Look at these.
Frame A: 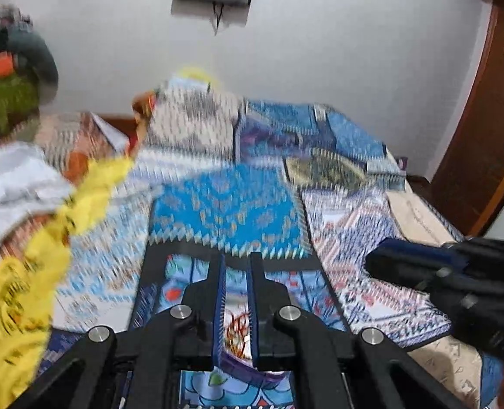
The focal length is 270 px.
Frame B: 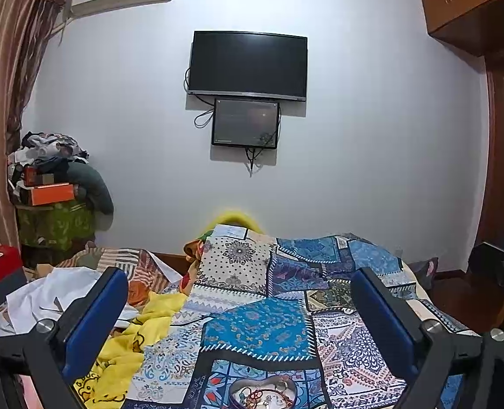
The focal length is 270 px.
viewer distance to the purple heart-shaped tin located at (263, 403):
0.30 m
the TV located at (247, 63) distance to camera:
1.49 m
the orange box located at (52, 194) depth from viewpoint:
1.21 m
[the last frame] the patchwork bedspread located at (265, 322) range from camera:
0.53 m
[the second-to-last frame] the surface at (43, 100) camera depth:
1.22 m
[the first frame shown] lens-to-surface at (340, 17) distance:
1.23 m
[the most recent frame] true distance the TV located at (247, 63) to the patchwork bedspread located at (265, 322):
1.47 m
